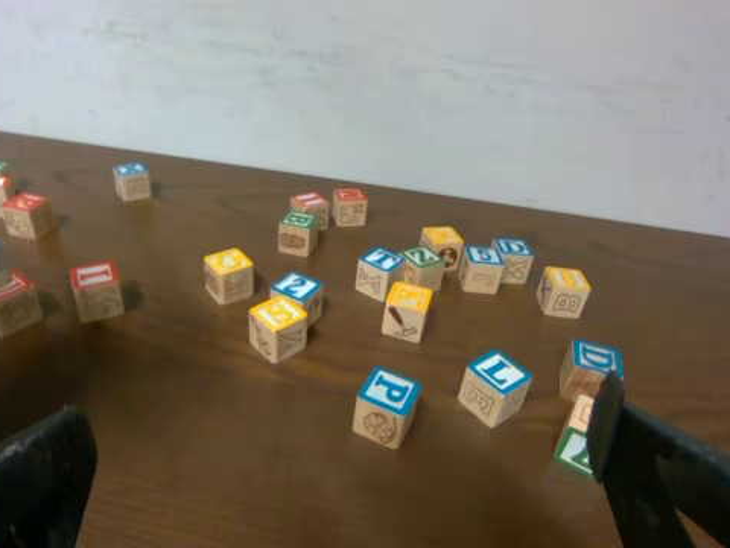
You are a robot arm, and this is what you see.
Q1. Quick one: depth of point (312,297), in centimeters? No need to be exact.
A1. 36 cm.

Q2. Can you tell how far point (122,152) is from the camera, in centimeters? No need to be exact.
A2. 63 cm.

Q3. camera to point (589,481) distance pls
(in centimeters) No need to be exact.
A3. 29 cm.

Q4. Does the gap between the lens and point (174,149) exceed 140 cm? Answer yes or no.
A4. No.

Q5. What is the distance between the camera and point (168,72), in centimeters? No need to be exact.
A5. 58 cm.

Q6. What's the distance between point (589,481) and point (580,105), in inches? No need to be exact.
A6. 16 in.

